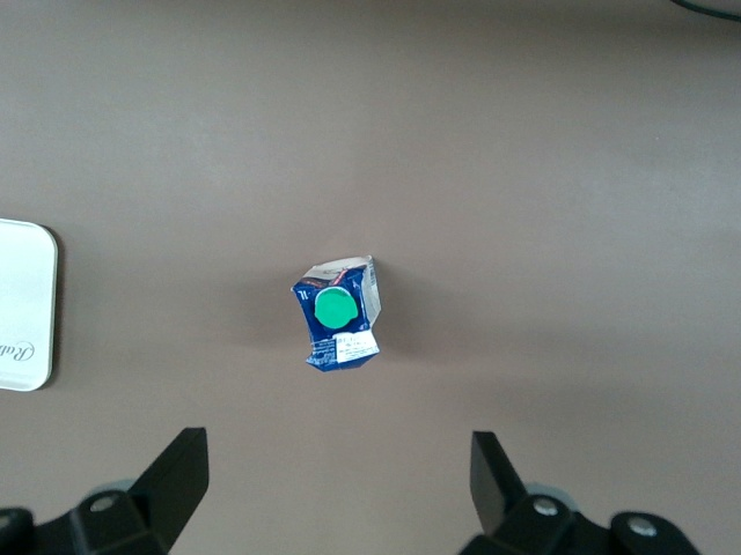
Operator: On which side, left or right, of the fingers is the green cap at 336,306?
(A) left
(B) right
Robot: (A) left
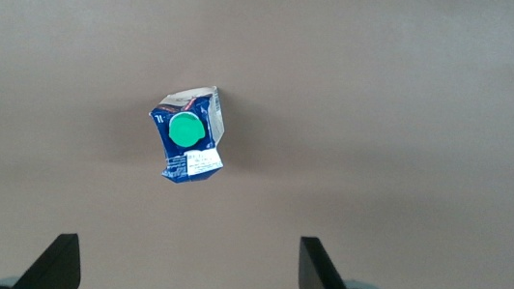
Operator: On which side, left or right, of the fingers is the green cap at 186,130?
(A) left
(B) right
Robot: (A) left
